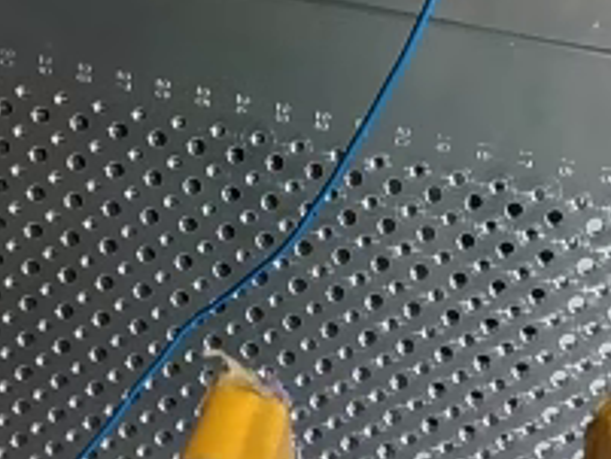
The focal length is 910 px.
Operator: Which of these is closer to the viewer: the spot at [156, 341] or the spot at [466, 83]?
a) the spot at [156, 341]
b) the spot at [466, 83]
Robot: b
Operator: Distance of the spot at [141, 56] from the lens?
a) 0.833 metres
b) 0.463 metres
c) 1.497 metres
Robot: b
Operator: Does the spot at [147, 74] fall at a range of less than 0.2 metres from the camera?
a) No
b) Yes
Robot: a
Operator: What's the camera's distance to the spot at [463, 10]?
a) 0.420 metres
b) 0.193 metres
Robot: a
Operator: Next, the distance between the spot at [141, 56] and the spot at [463, 10].
a) 0.347 metres
b) 0.158 metres
Robot: b
